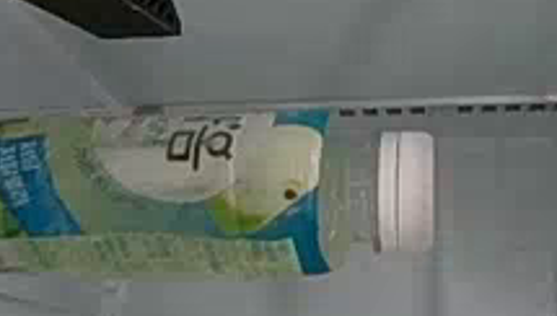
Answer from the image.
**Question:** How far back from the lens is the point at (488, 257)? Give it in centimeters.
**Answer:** The point at (488, 257) sits about 32.2 cm away.

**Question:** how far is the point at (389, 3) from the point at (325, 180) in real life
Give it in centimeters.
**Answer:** Approximately 12.0 cm.

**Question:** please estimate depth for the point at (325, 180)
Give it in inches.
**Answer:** I'd estimate 6.6 in.

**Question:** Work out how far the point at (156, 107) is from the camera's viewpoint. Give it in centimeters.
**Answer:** Maybe 36.1 cm.

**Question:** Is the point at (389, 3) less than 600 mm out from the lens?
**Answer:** yes

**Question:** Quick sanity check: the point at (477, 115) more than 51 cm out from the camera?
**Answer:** no

